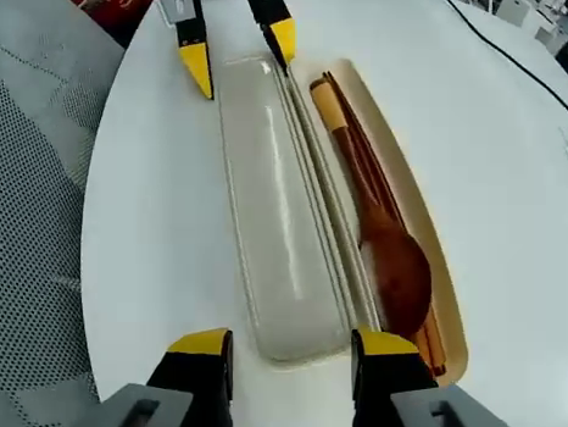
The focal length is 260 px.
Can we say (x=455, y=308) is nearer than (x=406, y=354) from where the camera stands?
No

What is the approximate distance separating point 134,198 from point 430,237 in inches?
7.44

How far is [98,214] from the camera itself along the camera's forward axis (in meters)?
0.15

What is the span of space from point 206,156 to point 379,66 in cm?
18.4

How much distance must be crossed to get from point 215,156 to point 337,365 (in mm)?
151

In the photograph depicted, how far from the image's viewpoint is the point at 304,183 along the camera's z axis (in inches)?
6.32

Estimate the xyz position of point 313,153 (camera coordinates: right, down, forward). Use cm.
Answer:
(2.0, -4.0, 16.6)

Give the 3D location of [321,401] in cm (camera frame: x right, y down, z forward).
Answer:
(2.0, 10.4, 11.4)

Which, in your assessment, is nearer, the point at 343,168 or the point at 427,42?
the point at 343,168

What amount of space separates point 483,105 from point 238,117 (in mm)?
256

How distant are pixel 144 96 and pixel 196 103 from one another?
0.06m

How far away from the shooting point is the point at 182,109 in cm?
18.7

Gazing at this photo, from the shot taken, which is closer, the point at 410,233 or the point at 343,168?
the point at 410,233

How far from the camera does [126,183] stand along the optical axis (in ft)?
0.53

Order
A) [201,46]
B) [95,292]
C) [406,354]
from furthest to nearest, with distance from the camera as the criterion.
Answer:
[201,46]
[95,292]
[406,354]

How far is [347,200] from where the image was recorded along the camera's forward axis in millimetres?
150

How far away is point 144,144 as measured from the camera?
175 mm

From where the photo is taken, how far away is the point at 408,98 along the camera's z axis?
0.636 ft

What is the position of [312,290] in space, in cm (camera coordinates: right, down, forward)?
(1.6, 4.3, 13.7)

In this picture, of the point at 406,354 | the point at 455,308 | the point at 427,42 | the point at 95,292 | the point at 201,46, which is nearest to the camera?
the point at 406,354

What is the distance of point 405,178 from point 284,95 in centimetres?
11.3

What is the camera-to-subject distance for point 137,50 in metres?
0.23

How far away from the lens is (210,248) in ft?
0.48
